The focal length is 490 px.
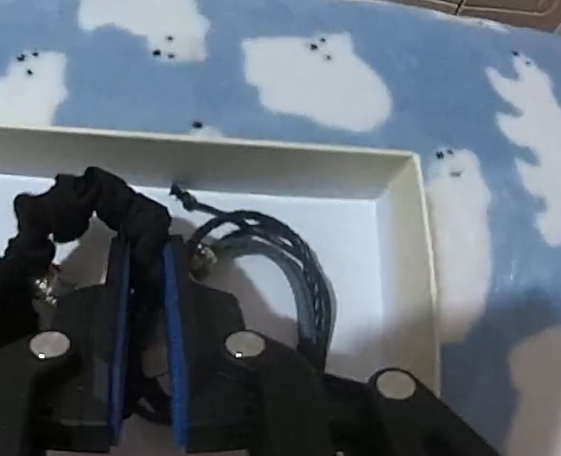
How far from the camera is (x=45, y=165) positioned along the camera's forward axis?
0.488 ft

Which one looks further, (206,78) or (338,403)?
(206,78)

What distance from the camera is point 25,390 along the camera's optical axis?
0.214ft

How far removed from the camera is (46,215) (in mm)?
121

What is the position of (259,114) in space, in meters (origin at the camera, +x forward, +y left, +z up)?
(0.183, 0.008, 0.042)

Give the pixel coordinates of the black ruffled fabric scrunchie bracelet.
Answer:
(79, 213)

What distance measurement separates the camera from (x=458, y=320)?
17.1cm

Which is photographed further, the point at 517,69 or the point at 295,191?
the point at 517,69

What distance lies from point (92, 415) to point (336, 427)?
38 millimetres

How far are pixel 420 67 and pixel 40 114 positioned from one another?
0.534 ft

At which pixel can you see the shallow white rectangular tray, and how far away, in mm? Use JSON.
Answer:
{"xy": [413, 205], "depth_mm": 157}

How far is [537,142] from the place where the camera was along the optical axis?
20.4cm

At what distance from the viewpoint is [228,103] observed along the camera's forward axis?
182mm

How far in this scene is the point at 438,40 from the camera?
0.214m

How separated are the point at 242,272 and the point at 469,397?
0.097 m

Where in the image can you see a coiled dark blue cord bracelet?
[270,261]

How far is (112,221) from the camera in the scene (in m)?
0.129

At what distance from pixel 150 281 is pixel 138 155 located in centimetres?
4.7

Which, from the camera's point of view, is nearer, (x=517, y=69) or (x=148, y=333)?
(x=148, y=333)

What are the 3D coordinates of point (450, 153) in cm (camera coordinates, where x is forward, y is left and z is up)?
(19.3, -7.1, 2.7)
